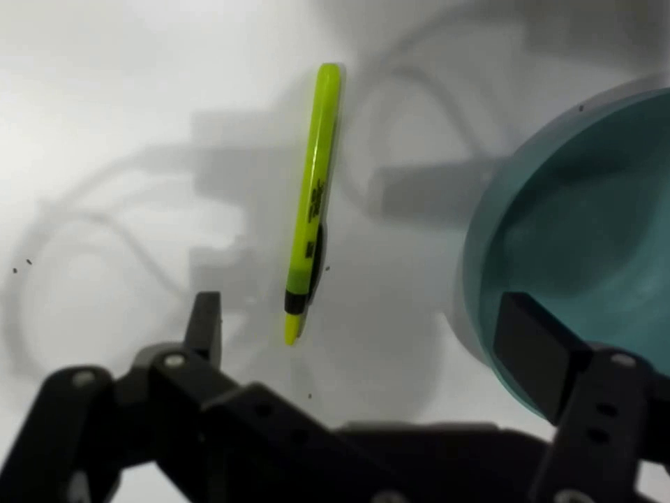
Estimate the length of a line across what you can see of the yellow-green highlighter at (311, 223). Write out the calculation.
Actual span ≈ 15.3 cm
Edge pixels: (294, 342), (335, 64)
Span in the image = √((335 - 294)² + (342 - 64)²) = 281 px
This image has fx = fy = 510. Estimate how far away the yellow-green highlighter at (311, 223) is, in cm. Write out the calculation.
Depth = focal length · actual span / span in the image = 510 · 15.3 / 281 = 27.8 cm
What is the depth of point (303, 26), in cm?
25.3
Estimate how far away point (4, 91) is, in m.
0.259
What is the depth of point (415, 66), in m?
0.260
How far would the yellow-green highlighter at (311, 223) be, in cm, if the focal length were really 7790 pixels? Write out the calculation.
Depth = focal length · actual span / span in the image = 7790 · 15.3 / 281 = 424.2 cm
